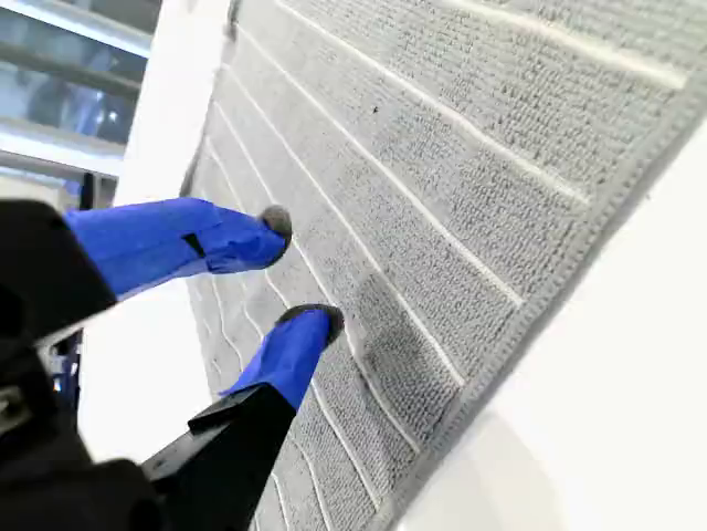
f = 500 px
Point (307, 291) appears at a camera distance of 7.7in.
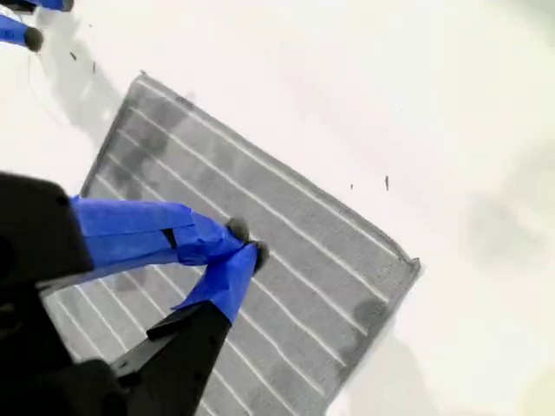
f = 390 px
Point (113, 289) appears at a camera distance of 13.8in.
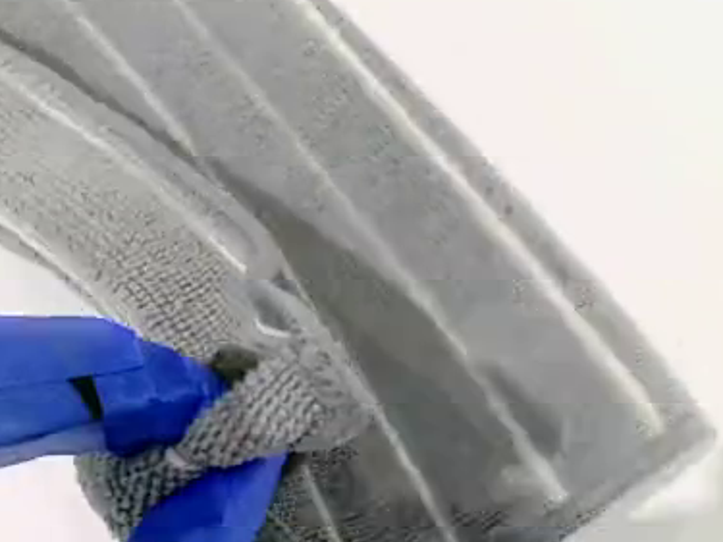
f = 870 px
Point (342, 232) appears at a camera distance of 8.8in.
